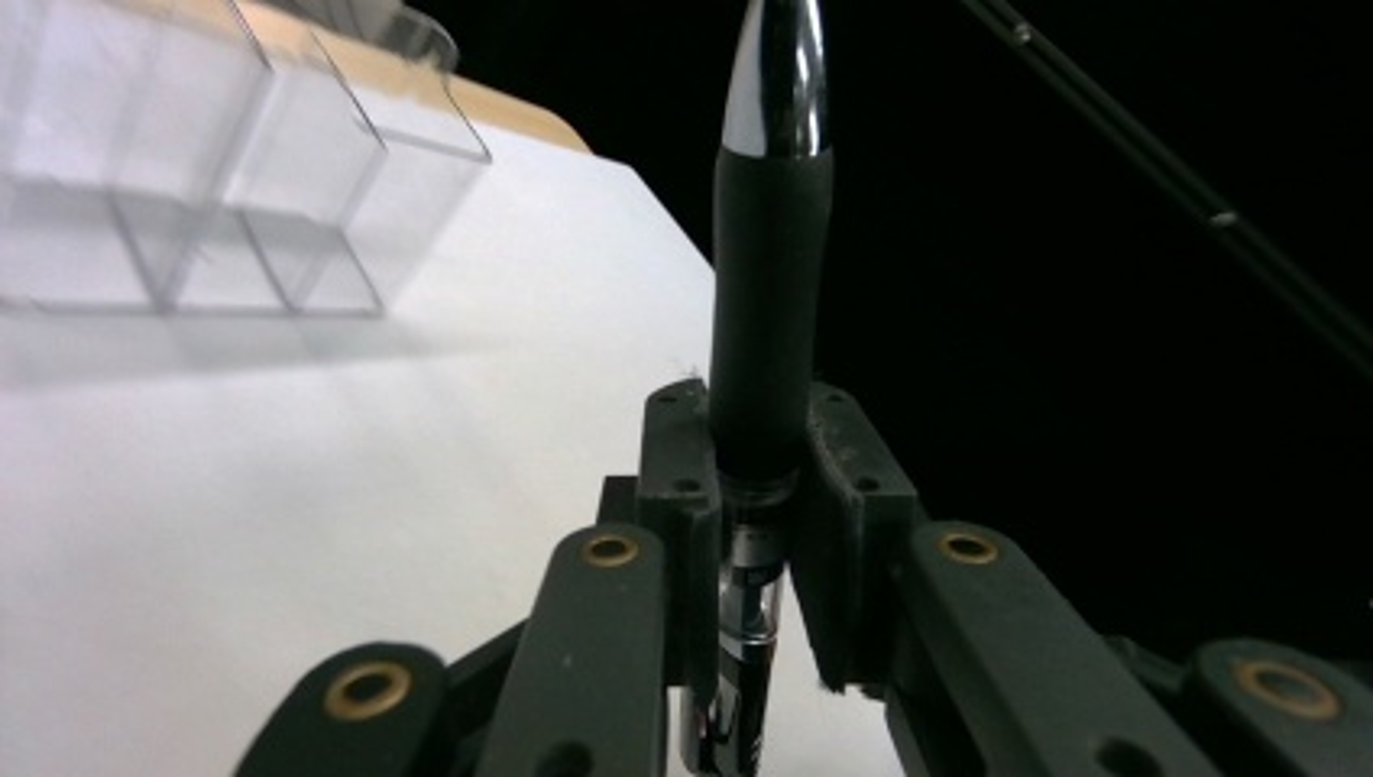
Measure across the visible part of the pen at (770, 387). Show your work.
Physical size ≈ 1.2 cm
Edge pixels: (711, 384), (808, 389)
Apparent size = √((808 − 711)² + (389 − 384)²) = 97 px
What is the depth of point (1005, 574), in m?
0.067
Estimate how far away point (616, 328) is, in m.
0.422
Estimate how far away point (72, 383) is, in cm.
19.3
